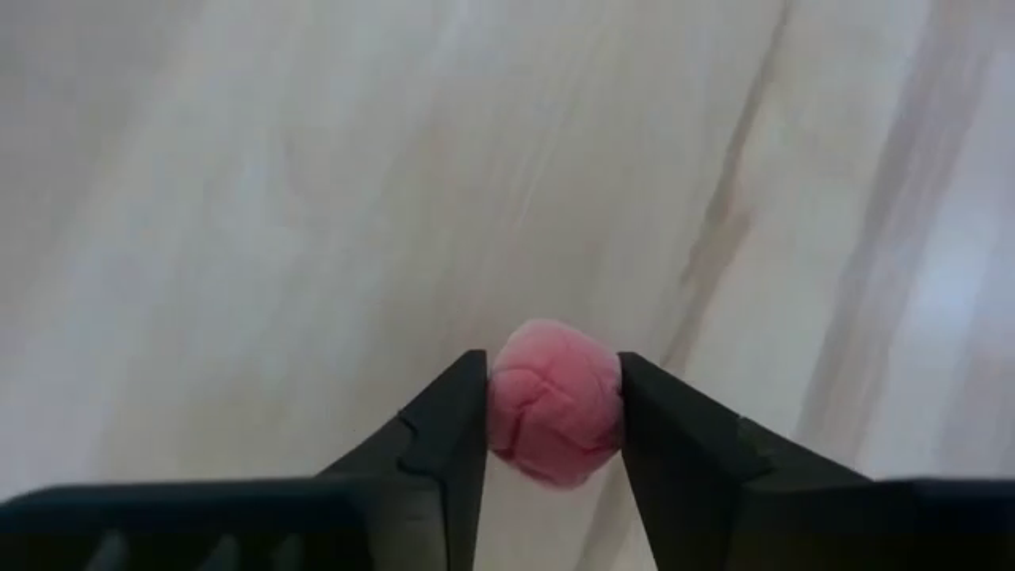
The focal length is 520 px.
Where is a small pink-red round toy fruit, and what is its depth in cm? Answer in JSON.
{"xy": [554, 416], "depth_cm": 9.3}
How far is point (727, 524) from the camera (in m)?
0.062
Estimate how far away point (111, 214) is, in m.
0.115
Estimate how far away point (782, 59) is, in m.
0.152
